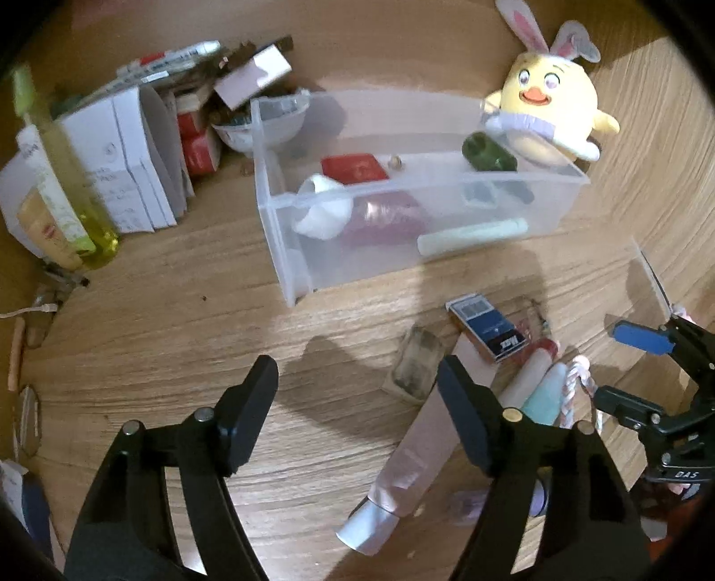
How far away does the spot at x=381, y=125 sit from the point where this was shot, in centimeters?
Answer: 23.8 cm
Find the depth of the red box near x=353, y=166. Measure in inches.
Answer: 9.3 in
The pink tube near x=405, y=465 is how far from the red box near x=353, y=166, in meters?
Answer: 0.234 m
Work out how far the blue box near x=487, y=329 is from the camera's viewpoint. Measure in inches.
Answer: 5.6 in
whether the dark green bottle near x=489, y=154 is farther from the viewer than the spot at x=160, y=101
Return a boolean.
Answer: true
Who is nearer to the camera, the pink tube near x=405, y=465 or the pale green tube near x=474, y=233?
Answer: the pink tube
